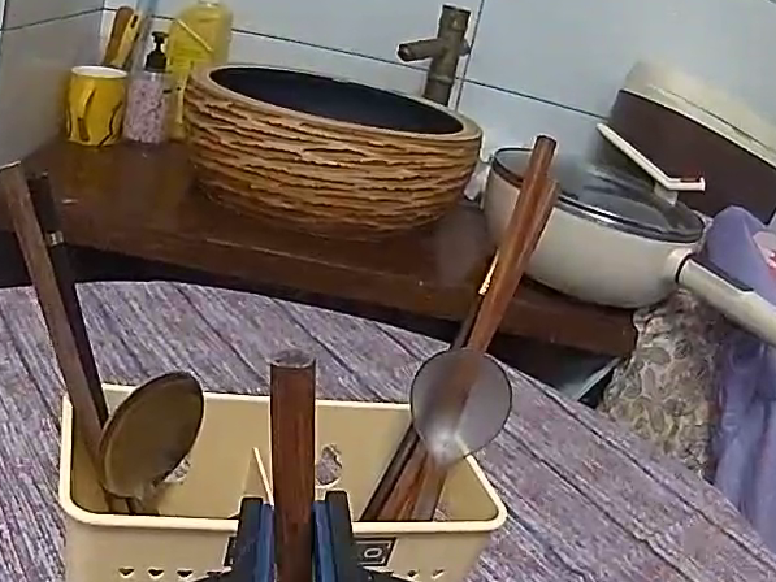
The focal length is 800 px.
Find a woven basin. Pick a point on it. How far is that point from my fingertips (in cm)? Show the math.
Where the fingertips would meet: at (291, 521), depth: about 13.1 cm
Woven basin: at (293, 147), depth: about 84.0 cm
Forward = object depth - fingertip depth = 84.0 - 13.1 = 70.9 cm
Right of the fingertips: about 0.1 cm
Down from the fingertips: about -21.3 cm
Straight-line distance = sqrt(forward^2 + right^2 + down^2) = sqrt(70.9^2 + 0.1^2 + (-21.3)^2) = 74.0 cm
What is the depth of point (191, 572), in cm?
22.6
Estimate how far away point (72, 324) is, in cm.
24.8
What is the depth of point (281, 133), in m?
0.836
